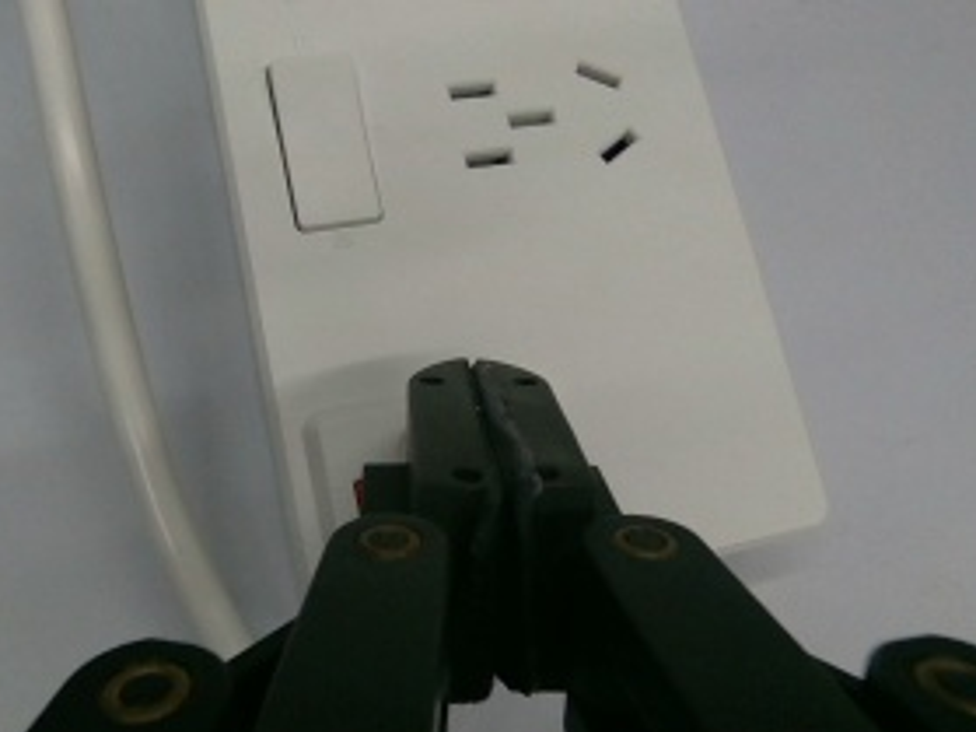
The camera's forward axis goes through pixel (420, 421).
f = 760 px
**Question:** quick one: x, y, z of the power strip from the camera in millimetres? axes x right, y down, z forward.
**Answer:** 10, -38, 124

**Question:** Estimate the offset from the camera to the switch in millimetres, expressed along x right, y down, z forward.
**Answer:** -17, -55, 123

